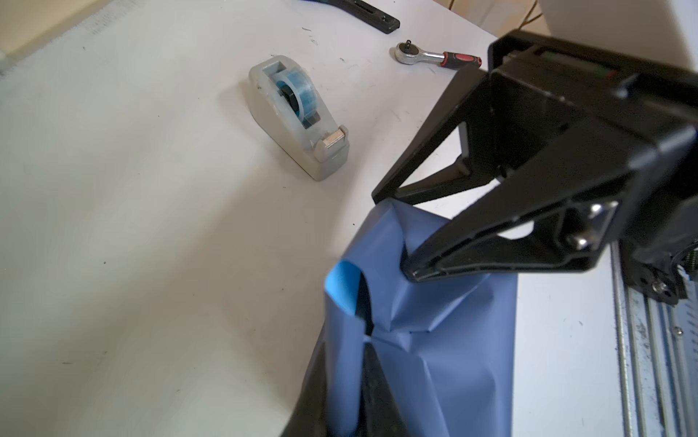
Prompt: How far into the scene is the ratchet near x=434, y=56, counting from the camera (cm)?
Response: ~37.2 cm

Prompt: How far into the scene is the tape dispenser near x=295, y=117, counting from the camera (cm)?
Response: ~24.2 cm

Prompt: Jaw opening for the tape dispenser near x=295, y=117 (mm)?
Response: ~67 mm

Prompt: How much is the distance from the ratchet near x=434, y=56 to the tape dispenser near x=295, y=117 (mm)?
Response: ~265 mm

